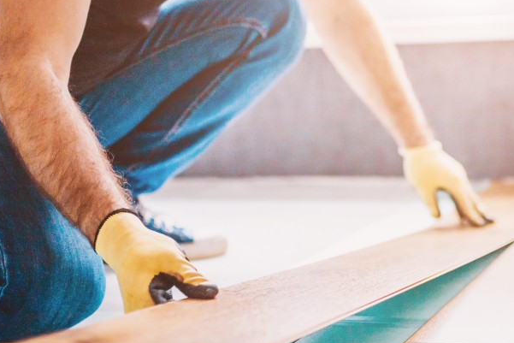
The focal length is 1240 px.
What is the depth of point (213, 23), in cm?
182.3
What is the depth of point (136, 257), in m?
1.258
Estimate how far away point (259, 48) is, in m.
1.867
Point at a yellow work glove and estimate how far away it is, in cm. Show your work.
Position in the image: (147, 263)
Edge pixels: (99, 228), (209, 298)
Size in the image = sqrt((209 - 99)**2 + (298 - 228)**2) = 130 px
Physical size ~ 13.4 cm
Depth = focal length * physical size / size in the image = 1240 * 13.4 / 130 = 127.8 cm
